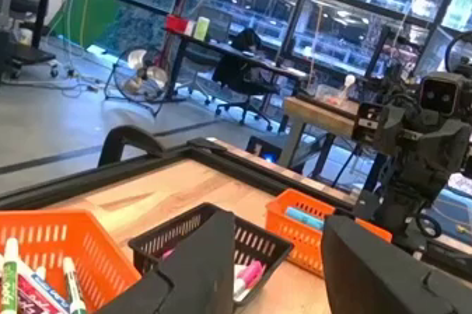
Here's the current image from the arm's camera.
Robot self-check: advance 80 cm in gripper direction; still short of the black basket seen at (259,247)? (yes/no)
No

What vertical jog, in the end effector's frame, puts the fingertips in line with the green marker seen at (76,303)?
15.8 cm down

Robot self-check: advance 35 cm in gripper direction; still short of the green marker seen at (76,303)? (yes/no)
No

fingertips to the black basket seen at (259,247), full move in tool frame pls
1.0 cm right, 20.6 cm down, 33.3 cm forward

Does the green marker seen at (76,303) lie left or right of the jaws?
Left

